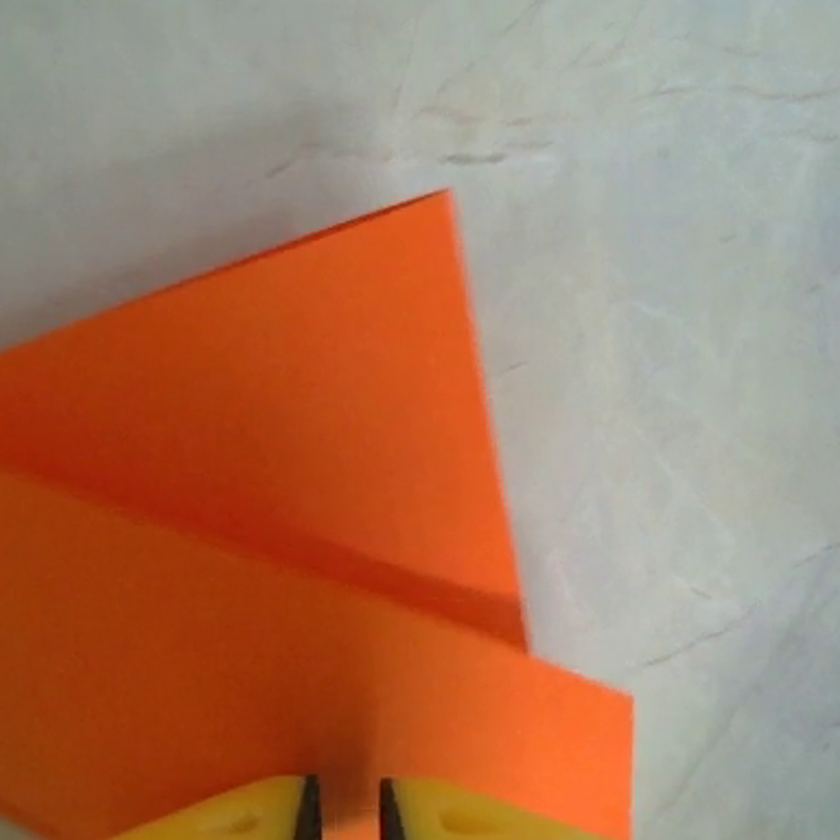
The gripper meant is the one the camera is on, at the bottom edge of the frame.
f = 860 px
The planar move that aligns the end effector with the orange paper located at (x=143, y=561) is 2.0 centimetres to the left and 3.1 centimetres up.
